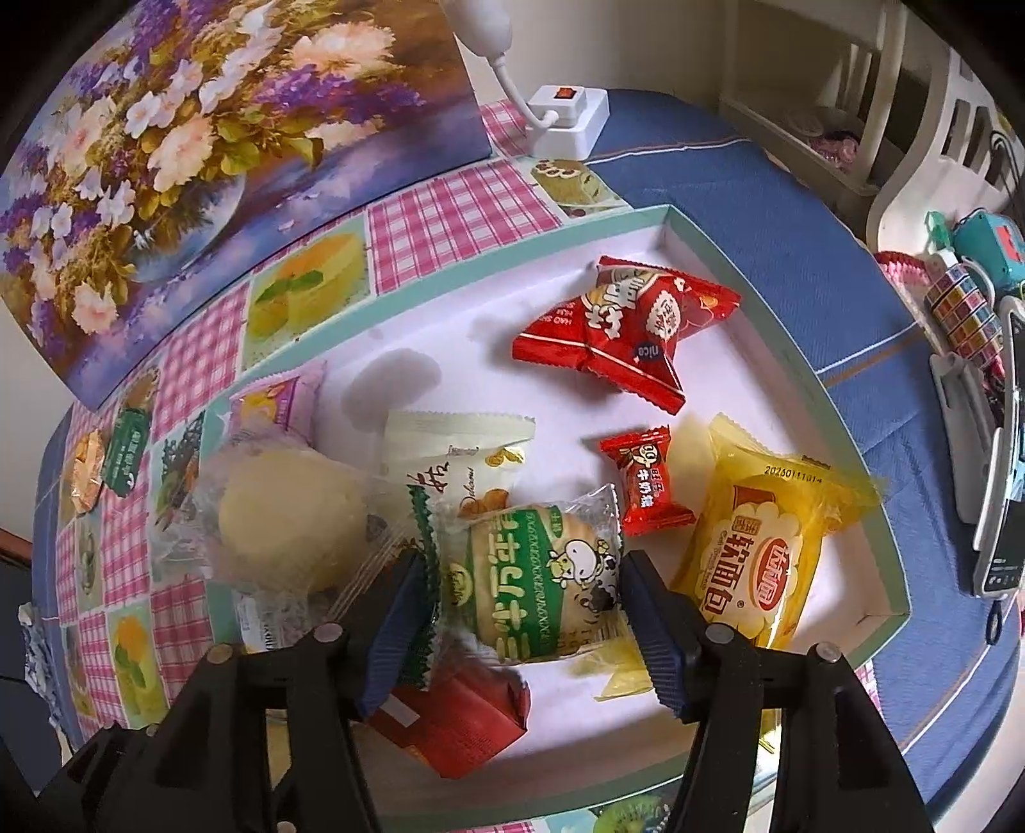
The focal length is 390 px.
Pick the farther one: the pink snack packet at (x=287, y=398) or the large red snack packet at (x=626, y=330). The pink snack packet
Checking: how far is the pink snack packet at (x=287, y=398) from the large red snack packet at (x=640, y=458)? 16.2 cm
